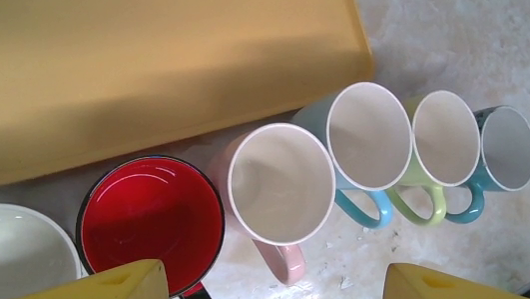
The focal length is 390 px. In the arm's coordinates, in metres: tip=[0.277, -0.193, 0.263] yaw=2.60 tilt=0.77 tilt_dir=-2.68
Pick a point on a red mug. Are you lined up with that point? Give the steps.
Red mug: pixel (154, 208)
Going straight down, the gripper lands at: (131, 227)
Error right in the picture ≈ 0.016 m
Error up in the picture ≈ 0.014 m
Picture right, in the arm's axes = (cos(yaw), sin(yaw)) = (cos(2.60), sin(2.60)) = (-0.857, 0.516)
Picture up, in the arm's axes = (-sin(yaw), cos(yaw)) = (-0.516, -0.857)
Move = error right · picture right + error up · picture up = 0.016 · (-0.857, 0.516) + 0.014 · (-0.516, -0.857) = (-0.021, -0.004) m
Goal = tip + move = (0.277, -0.193) + (-0.021, -0.004) = (0.256, -0.197) m
Length of the move = √((-0.021)² + (-0.004)²) = 0.021 m
Lined up (within 0.02 m)? 0.021 ≥ 0.02, so no
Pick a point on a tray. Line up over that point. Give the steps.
Tray: pixel (134, 44)
Going straight down, the gripper lands at: (131, 227)
Error right in the picture ≈ -0.008 m
Error up in the picture ≈ 0.149 m
Picture right, in the arm's axes = (cos(yaw), sin(yaw)) = (cos(2.60), sin(2.60)) = (-0.857, 0.516)
Picture up, in the arm's axes = (-sin(yaw), cos(yaw)) = (-0.516, -0.857)
Move = error right · picture right + error up · picture up = -0.008 · (-0.857, 0.516) + 0.149 · (-0.516, -0.857) = (-0.070, -0.132) m
Goal = tip + move = (0.277, -0.193) + (-0.070, -0.132) = (0.207, -0.325) m
Length of the move = √((-0.070)² + (-0.132)²) = 0.149 m
Already lined up (within 0.02 m)? 0.149 ≥ 0.02, so no
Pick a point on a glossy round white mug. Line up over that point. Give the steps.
Glossy round white mug: pixel (273, 174)
Going straight down, the gripper lands at: (131, 227)
Error right in the picture ≈ 0.112 m
Error up in the picture ≈ 0.044 m
Picture right, in the arm's axes = (cos(yaw), sin(yaw)) = (cos(2.60), sin(2.60)) = (-0.857, 0.516)
Picture up, in the arm's axes = (-sin(yaw), cos(yaw)) = (-0.516, -0.857)
Move = error right · picture right + error up · picture up = 0.112 · (-0.857, 0.516) + 0.044 · (-0.516, -0.857) = (-0.119, 0.020) m
Goal = tip + move = (0.277, -0.193) + (-0.119, 0.020) = (0.158, -0.173) m
Length of the move = √((-0.119)² + 0.020²) = 0.121 m
Already lined up (within 0.02 m)? 0.121 ≥ 0.02, so no
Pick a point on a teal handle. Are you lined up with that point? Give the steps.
Teal handle: pixel (471, 214)
Going straight down, the gripper lands at: (131, 227)
Error right in the picture ≈ 0.288 m
Error up in the picture ≈ 0.011 m
Picture right, in the arm's axes = (cos(yaw), sin(yaw)) = (cos(2.60), sin(2.60)) = (-0.857, 0.516)
Picture up, in the arm's axes = (-sin(yaw), cos(yaw)) = (-0.516, -0.857)
Move = error right · picture right + error up · picture up = 0.288 · (-0.857, 0.516) + 0.011 · (-0.516, -0.857) = (-0.252, 0.139) m
Goal = tip + move = (0.277, -0.193) + (-0.252, 0.139) = (0.025, -0.054) m
Length of the move = √((-0.252)² + 0.139²) = 0.288 m
Lined up (within 0.02 m)? 0.288 ≥ 0.02, so no
